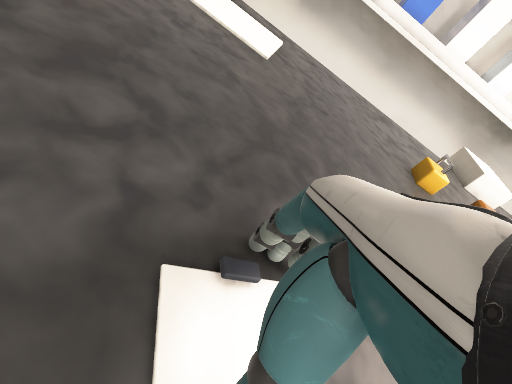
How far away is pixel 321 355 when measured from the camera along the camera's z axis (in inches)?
3.33

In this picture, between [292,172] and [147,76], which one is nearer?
[147,76]

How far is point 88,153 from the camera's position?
0.196 m

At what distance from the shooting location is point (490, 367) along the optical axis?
0.043 meters

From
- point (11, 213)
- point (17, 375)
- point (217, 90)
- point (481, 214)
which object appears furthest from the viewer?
point (217, 90)

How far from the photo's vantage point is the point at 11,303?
4.93 inches

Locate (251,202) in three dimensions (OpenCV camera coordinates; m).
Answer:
(-0.004, 0.009, 0.257)

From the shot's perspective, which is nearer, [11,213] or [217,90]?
[11,213]

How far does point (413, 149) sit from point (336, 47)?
2.327 feet

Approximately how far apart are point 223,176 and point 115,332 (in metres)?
0.148

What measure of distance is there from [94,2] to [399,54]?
4.001ft

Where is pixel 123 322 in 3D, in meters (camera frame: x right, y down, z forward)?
(-0.064, 0.063, 0.144)

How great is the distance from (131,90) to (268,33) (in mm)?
489

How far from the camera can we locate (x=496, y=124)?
1275mm

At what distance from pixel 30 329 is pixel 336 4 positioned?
1374mm

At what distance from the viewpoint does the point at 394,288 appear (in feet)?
0.206

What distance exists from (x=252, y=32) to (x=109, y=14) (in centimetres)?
32.1

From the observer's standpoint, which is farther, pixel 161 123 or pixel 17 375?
pixel 161 123

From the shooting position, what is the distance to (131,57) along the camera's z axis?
0.300m

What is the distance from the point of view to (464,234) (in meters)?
0.060

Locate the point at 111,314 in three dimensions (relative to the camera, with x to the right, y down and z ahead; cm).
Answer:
(-7.0, 5.9, 14.3)

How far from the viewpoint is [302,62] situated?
0.692 metres

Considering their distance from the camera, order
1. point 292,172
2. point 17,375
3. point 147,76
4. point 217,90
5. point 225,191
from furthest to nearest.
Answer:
point 217,90, point 292,172, point 147,76, point 225,191, point 17,375
